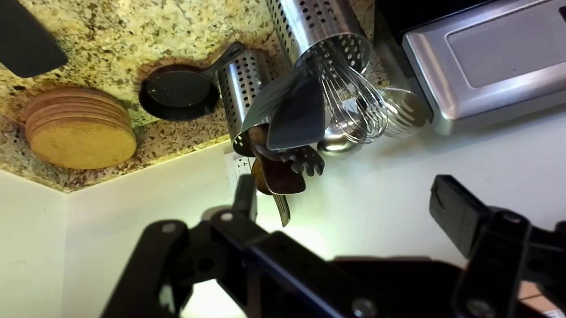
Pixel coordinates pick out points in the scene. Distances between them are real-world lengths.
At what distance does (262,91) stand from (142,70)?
363 millimetres

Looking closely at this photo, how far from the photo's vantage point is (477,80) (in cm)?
48.2

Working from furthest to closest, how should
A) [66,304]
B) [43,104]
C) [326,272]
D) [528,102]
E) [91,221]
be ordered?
[91,221]
[66,304]
[43,104]
[528,102]
[326,272]

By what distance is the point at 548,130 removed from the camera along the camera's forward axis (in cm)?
57.4

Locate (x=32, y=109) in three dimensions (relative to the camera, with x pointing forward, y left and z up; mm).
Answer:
(590, 459, 91)

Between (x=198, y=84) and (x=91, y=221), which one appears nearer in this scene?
(x=198, y=84)

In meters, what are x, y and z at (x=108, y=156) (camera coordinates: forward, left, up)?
(0.691, 0.376, 0.007)

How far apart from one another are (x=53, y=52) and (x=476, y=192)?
0.736 meters

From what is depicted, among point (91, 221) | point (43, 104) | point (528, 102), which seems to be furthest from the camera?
point (91, 221)

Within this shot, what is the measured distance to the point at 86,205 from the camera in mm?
732

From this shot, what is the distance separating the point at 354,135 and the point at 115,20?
0.422m

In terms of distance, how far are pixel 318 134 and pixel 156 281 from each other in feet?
1.062

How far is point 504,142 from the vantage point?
583 mm

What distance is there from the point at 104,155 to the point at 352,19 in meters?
0.562

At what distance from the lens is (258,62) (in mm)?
623

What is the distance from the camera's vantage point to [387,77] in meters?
0.672

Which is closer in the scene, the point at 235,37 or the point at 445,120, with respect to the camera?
the point at 445,120

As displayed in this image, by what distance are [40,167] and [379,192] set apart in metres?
0.690

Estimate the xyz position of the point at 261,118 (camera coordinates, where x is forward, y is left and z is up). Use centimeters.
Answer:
(42.7, 3.1, 5.4)

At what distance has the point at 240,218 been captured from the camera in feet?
0.378

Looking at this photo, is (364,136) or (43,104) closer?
(364,136)

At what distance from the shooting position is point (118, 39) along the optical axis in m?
0.547

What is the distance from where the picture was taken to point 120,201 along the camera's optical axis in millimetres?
717
